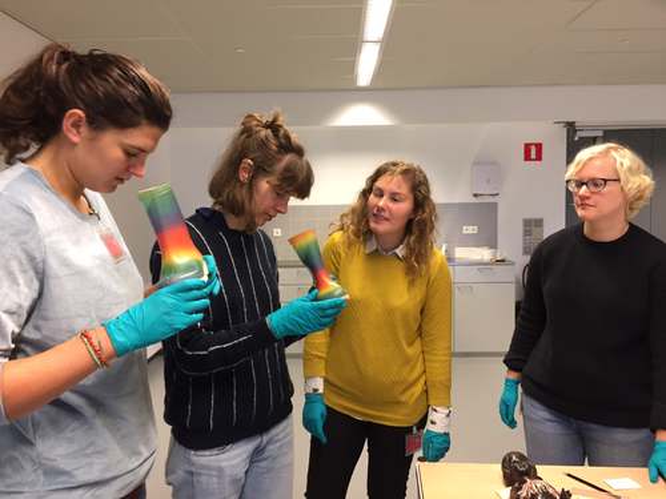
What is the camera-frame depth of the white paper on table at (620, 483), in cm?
125.8
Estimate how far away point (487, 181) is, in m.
5.320
